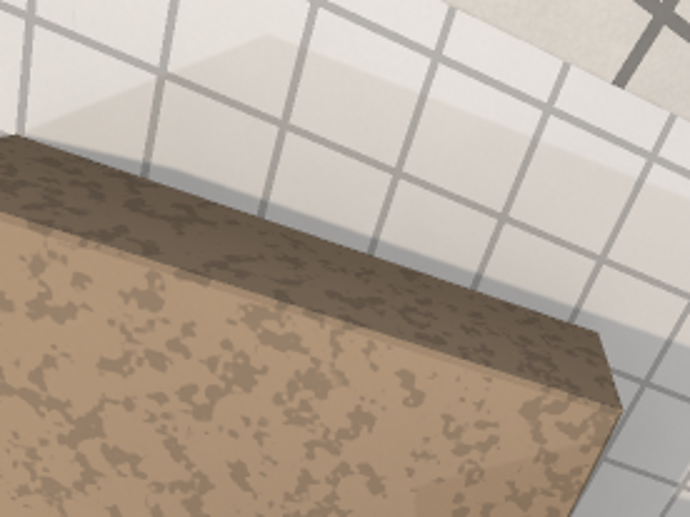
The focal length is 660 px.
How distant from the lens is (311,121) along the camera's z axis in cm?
11.6

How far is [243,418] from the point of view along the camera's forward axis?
0.099m

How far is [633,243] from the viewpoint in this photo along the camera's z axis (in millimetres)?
109

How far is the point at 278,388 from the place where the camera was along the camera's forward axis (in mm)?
96

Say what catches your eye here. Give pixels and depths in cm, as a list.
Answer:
- box (198, 450): 10.2 cm

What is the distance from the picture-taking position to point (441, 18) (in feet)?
0.350

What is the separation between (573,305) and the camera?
4.49 inches
